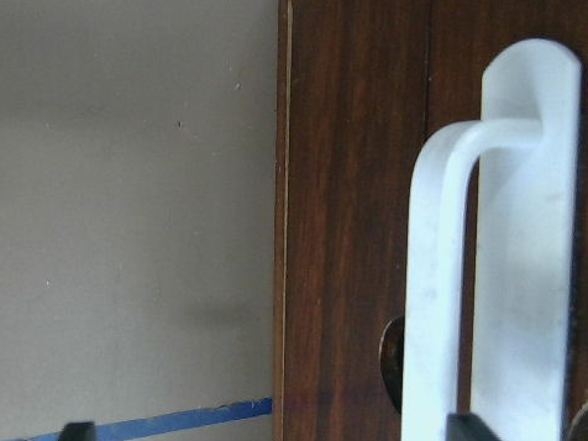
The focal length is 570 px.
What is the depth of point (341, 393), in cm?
24.9
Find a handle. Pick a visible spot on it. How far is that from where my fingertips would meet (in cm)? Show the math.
Where the fingertips would meet: at (268, 429), depth ≈ 16.0 cm
Handle: at (523, 143), depth ≈ 14.3 cm
Forward = object depth - fingertip depth = 14.3 - 16.0 = -1.7 cm
Right of the fingertips ≈ 6.3 cm
Down from the fingertips ≈ -7.8 cm
Distance = sqrt(forward^2 + right^2 + down^2) = sqrt((-1.7)^2 + 6.3^2 + (-7.8)^2) = 10.2 cm
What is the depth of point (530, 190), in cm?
14.6
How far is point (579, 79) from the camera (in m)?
0.138
